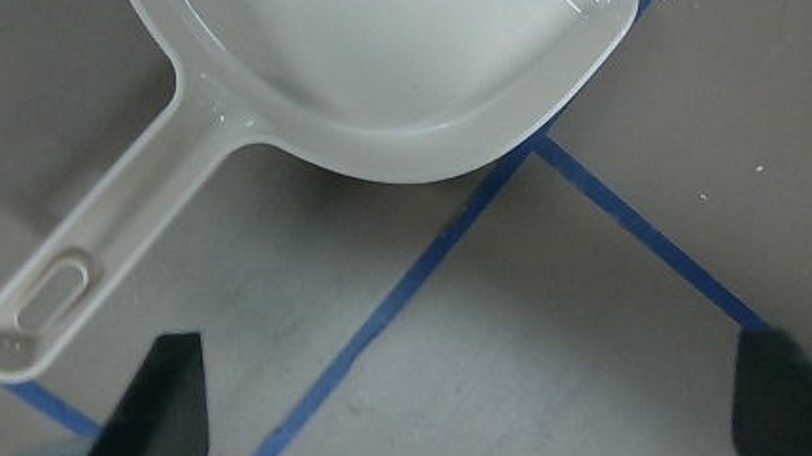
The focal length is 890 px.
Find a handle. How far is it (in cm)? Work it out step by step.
Location: (19, 332)
Endpoints: (75, 208), (135, 261)
Size in the image = sqrt((135 - 75)^2 + (261 - 208)^2) = 80 px
Real size: about 2.9 cm
Distance = focal length * real size / size in the image = 890 * 2.9 / 80 = 32.3 cm
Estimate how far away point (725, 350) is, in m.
0.463
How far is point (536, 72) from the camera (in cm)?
42.3
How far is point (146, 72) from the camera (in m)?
0.397
